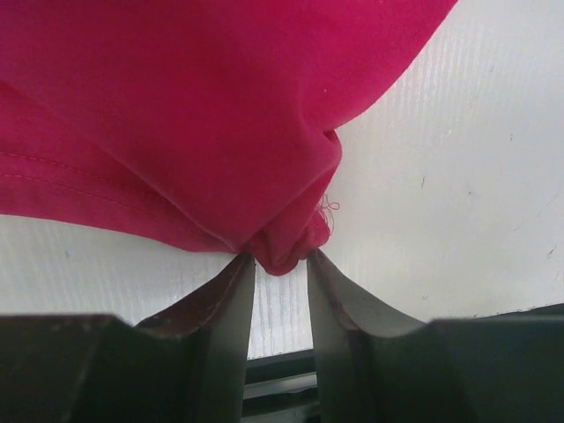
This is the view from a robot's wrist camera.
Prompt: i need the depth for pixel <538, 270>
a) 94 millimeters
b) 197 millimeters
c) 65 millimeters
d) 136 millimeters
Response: b

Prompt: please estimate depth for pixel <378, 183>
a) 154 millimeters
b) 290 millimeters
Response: a

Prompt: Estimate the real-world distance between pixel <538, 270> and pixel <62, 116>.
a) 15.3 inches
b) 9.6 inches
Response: b

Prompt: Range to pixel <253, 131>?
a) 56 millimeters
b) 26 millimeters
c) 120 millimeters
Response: c

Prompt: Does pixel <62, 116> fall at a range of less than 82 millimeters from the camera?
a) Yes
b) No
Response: b

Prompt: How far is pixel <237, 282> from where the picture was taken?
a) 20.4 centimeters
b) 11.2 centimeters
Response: b

